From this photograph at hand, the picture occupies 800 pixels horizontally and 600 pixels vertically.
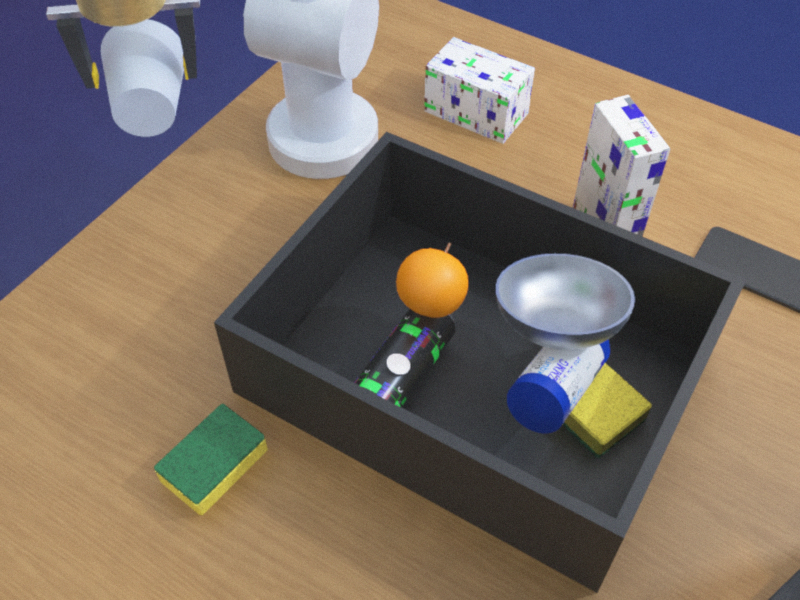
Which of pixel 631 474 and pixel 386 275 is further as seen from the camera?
pixel 386 275

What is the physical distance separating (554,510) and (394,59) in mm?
735

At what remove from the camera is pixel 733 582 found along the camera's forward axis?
2.622 feet

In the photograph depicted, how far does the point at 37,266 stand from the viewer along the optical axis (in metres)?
2.017

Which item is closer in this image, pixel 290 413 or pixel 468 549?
pixel 468 549

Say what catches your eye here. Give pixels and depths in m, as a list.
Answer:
- bottle (554, 386): 0.794 m

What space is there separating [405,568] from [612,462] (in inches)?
8.82

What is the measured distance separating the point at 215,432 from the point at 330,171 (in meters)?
0.377

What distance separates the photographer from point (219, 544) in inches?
32.32

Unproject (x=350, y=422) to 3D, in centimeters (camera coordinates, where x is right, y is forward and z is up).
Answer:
(-4.5, 81.9, -11.1)

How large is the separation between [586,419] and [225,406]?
1.138 ft

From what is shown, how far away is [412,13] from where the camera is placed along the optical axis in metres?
1.314

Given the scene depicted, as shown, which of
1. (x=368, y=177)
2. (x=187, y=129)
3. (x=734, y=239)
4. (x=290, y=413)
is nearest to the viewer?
(x=290, y=413)

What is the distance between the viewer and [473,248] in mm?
1025

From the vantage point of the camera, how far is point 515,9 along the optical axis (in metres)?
2.605

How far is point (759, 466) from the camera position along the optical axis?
86.9 cm

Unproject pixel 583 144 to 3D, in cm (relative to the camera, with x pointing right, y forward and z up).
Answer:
(23.2, 114.4, 19.6)

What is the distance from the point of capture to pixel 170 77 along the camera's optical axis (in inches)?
28.49
